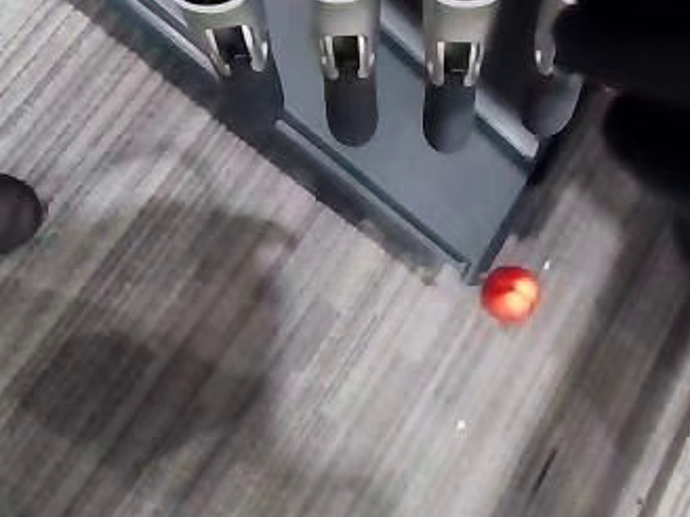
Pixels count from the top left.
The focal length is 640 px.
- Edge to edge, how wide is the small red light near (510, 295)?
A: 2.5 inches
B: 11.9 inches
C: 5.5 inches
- A
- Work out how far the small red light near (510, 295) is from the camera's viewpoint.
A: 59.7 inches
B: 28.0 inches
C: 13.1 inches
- B
